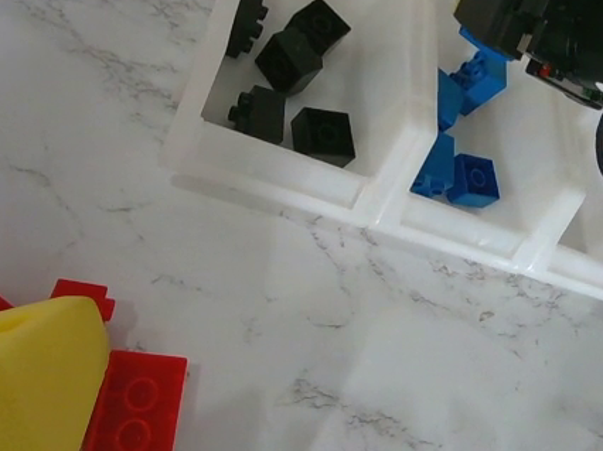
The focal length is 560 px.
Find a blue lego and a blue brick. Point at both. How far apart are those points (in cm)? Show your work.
Blue lego: pixel (474, 188), depth ~ 39.2 cm
Blue brick: pixel (481, 78), depth ~ 41.6 cm
Gap across the image ~ 8.2 cm
Depth gap = 41.6 - 39.2 = 2.4 cm
Straight-line distance = sqrt(gap across the image**2 + depth gap**2) = sqrt(8.2**2 + 2.4**2) = 8.5 cm
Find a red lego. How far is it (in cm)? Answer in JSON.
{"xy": [129, 441], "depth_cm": 21.9}
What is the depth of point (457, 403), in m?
0.335
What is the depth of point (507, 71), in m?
0.445
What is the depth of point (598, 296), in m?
0.409
